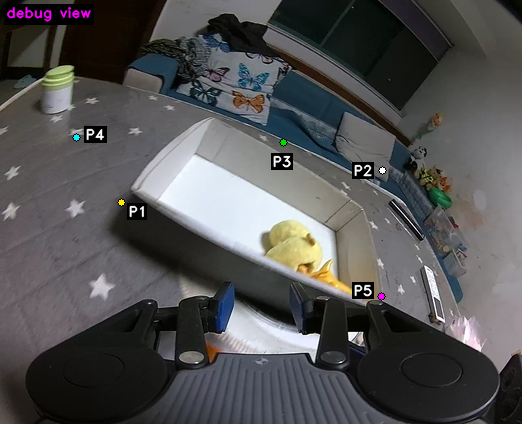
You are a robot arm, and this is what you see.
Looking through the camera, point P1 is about 241 millimeters away.
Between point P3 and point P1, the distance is 428 millimeters.
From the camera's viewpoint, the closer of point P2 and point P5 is point P5.
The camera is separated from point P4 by 257 millimeters.
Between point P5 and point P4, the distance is 462 millimeters.
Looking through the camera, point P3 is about 565 millimeters away.
